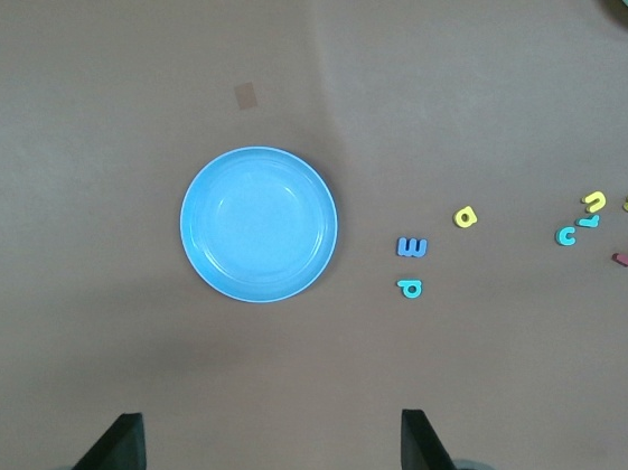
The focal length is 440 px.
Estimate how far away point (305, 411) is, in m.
0.617
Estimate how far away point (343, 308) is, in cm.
59.1
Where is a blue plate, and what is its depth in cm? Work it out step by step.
Position in the image: (258, 225)
Edges: (180, 224), (337, 224)
Size in the image = 337 - 180 = 157 px
True size ≈ 19.7 cm
Depth = focal length * true size / size in the image = 440 * 19.7 / 157 = 55.2 cm
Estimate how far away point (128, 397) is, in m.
0.612
